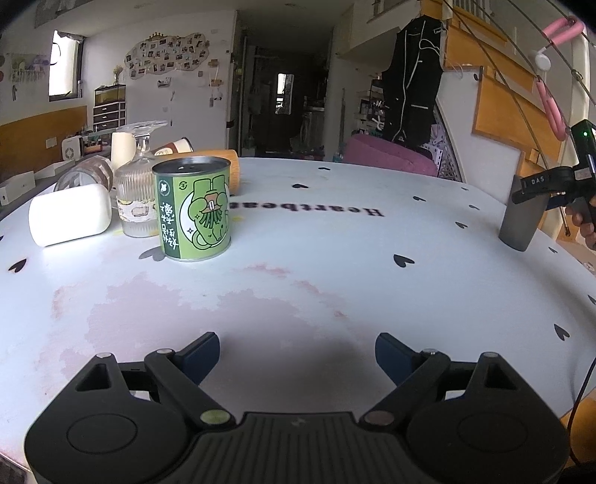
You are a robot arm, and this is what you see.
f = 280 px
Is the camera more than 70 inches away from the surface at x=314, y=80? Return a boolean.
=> True
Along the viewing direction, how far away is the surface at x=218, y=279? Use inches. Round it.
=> Around 9 inches.
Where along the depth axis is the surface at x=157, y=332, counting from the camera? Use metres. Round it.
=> Around 0.17 metres.
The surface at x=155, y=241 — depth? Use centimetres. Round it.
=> Around 27 centimetres.
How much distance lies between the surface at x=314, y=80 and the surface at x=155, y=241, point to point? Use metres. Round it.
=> Around 4.50 metres.
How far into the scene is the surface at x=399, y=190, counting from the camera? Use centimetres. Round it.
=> Around 52 centimetres.
